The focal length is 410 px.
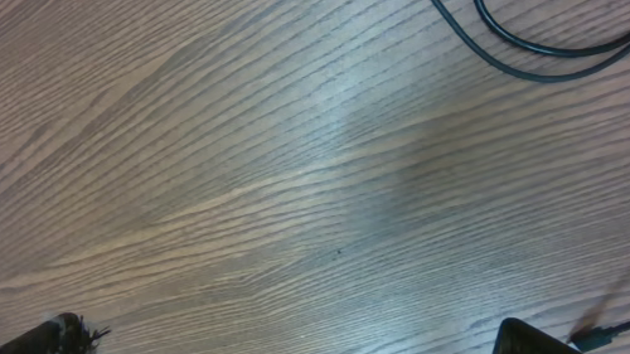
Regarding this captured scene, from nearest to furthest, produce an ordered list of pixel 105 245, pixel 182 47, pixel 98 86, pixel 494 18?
pixel 494 18 < pixel 182 47 < pixel 98 86 < pixel 105 245

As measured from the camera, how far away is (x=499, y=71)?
28.2 centimetres

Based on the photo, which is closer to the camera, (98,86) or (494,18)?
(494,18)

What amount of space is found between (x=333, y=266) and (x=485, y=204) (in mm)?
126

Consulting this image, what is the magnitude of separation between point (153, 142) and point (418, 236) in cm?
23.1

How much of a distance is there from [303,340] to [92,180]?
23.8 cm

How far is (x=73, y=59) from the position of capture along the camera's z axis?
33.9 centimetres

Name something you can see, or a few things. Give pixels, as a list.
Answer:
- cables (542, 51)

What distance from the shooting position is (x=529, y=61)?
27.7 cm

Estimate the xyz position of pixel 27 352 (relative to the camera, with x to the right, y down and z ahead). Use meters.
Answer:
(-0.052, 0.032, 0.070)

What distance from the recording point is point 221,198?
13.44 inches

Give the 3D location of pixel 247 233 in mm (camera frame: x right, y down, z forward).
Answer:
(-57, 48, 344)

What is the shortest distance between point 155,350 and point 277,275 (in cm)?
15.9

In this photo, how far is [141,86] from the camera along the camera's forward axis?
1.091 feet

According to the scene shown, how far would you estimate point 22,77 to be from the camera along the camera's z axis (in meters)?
0.35

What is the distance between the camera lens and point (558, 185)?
0.29 metres

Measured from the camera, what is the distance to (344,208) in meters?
0.32

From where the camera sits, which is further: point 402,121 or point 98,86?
point 98,86
